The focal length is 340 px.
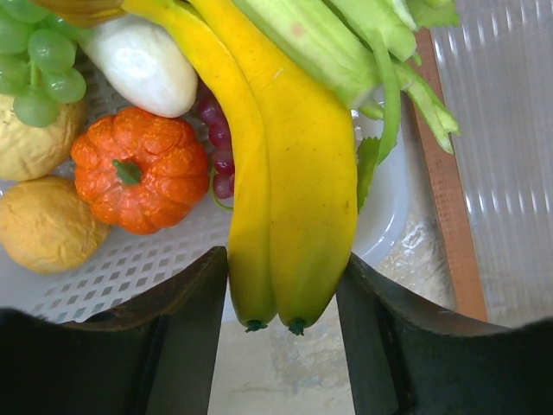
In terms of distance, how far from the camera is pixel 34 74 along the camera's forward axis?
16.1 centimetres

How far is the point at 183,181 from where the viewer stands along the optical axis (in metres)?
0.198

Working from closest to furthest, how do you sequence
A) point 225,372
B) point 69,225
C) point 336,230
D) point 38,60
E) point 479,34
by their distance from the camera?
point 336,230 < point 38,60 < point 69,225 < point 479,34 < point 225,372

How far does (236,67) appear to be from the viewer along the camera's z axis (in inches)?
6.06

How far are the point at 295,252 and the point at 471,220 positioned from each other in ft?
0.677

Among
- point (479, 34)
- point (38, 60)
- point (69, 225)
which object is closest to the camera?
point (38, 60)

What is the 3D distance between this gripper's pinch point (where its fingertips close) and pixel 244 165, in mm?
42

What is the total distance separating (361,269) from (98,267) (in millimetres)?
175

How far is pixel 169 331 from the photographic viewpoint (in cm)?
8.1

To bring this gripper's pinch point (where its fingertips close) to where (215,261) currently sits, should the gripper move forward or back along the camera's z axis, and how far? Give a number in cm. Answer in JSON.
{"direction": "back", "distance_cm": 2.1}

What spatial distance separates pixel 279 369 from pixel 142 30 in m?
0.274

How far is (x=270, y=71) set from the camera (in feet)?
0.461

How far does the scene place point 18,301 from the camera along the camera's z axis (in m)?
0.208

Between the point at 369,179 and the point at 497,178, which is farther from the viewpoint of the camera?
the point at 497,178

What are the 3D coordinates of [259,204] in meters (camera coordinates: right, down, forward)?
(-0.010, -0.003, 0.140)

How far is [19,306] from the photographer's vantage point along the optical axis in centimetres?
20.7

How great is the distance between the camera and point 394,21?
11.9 cm

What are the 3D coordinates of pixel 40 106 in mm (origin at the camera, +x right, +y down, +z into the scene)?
(-119, -52, 164)

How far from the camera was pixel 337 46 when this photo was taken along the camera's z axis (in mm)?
121

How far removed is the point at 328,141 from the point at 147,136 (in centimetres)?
11.2

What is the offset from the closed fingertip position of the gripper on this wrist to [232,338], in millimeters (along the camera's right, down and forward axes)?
(-43, 90, 141)

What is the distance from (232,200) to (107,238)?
0.295 feet

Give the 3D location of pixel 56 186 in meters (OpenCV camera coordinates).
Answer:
(-0.137, -0.016, 0.203)

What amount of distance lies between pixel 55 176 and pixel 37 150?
3.1 cm

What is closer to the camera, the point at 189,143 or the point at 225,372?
the point at 189,143

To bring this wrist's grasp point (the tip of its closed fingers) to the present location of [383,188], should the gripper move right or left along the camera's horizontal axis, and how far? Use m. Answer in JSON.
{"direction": "right", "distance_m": 0.048}

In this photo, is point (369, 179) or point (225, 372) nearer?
point (369, 179)
